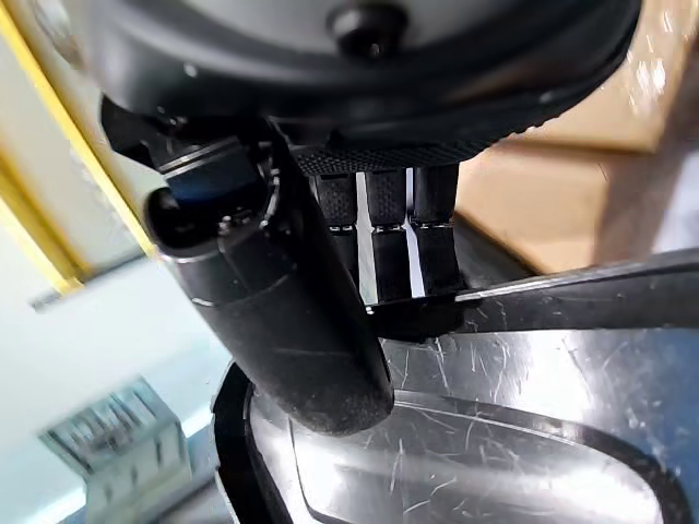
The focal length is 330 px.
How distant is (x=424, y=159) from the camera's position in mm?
79

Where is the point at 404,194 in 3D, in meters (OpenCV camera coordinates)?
(0.023, -0.033, 0.136)

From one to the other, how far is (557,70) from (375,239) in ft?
0.320

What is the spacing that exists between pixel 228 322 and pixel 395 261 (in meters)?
0.092

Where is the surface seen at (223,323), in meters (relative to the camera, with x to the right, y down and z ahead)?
(-0.023, 0.009, 0.060)

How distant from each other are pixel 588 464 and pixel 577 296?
0.047 meters

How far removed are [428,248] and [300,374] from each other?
3.33 inches

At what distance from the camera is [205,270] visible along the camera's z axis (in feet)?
0.171

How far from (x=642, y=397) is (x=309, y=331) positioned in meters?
0.087

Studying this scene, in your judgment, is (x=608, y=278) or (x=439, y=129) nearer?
(x=439, y=129)

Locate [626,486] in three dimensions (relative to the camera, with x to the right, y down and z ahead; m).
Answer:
(0.073, 0.056, 0.085)

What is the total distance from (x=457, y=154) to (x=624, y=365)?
69 millimetres

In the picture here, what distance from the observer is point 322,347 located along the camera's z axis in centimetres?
6.7

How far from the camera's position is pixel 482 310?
3.76 inches

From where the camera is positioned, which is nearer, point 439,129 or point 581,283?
point 439,129

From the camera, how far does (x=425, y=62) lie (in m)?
0.044

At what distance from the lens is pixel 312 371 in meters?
0.069

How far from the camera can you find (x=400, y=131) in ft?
0.186

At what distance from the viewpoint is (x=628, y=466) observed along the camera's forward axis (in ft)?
0.277

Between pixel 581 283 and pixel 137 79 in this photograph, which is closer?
pixel 137 79

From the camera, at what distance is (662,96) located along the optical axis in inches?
11.02
